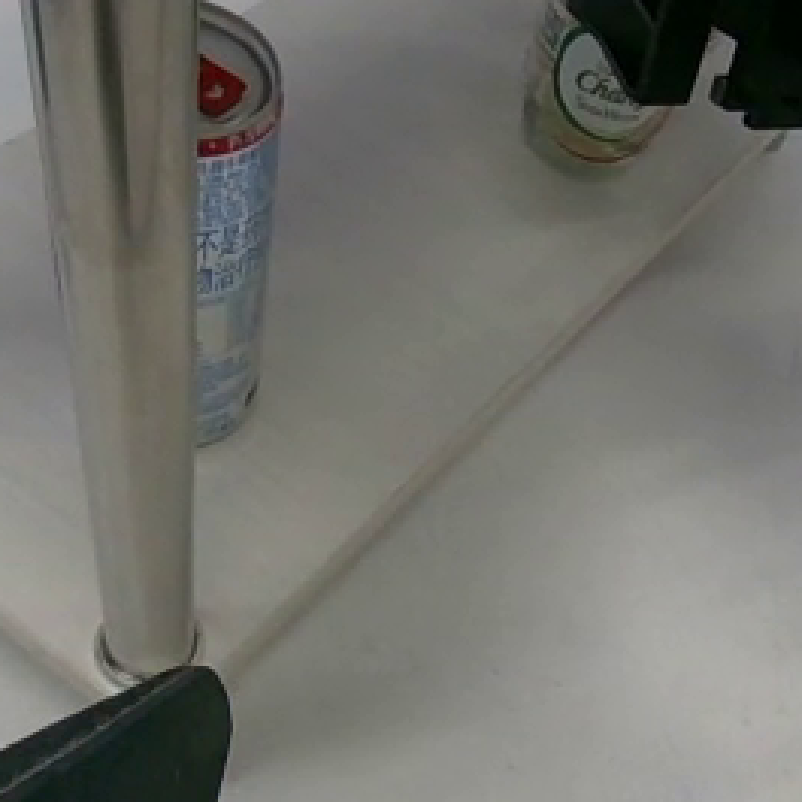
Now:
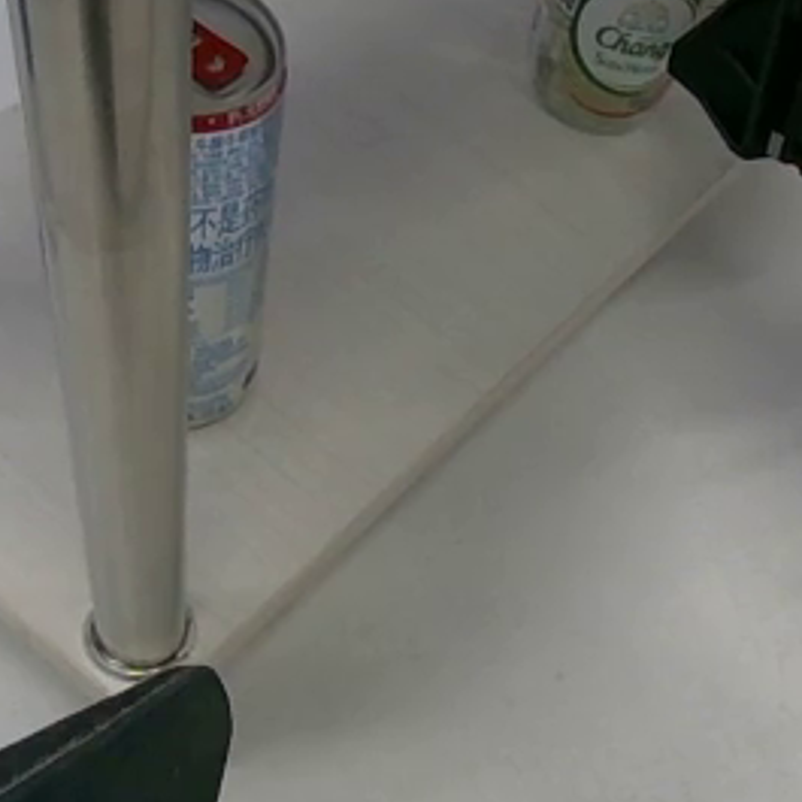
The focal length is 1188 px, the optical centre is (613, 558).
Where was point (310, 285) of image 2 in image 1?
[307, 306]
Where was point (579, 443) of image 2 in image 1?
[574, 455]
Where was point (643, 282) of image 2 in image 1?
[632, 298]
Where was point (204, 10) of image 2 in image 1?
[205, 39]
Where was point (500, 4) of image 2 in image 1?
[487, 30]
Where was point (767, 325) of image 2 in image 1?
[755, 336]
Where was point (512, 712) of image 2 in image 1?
[514, 720]
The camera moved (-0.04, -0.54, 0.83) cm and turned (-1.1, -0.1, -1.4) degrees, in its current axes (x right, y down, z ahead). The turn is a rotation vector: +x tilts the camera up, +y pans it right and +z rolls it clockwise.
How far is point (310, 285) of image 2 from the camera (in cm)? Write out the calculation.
In image 1: (307, 306)
Lens distortion: small
Without the rotation = (307, 306) rotated by (1.1, 0.1, 1.4) degrees = (314, 275)
Disparity in y = 275 - 285 = -10 px
Pixels from centre = 275 - 558 = -283 px
Depth = (focal length * move down - pixels from centre * move ahead) / disparity = (1188 * (-0.54) - (-283) * 0.83) / (-10) = (-641.52 - (-234.89)) / (-10) = -406.63 / (-10) = 40.7 cm
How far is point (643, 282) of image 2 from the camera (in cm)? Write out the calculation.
In image 1: (632, 298)
Lens distortion: small
Without the rotation = (632, 298) rotated by (1.1, 0.1, 1.4) degrees = (641, 275)
Disparity in y = 275 - 282 = -7 px, too small to triangulate
Estimated depth: about 55.0 cm
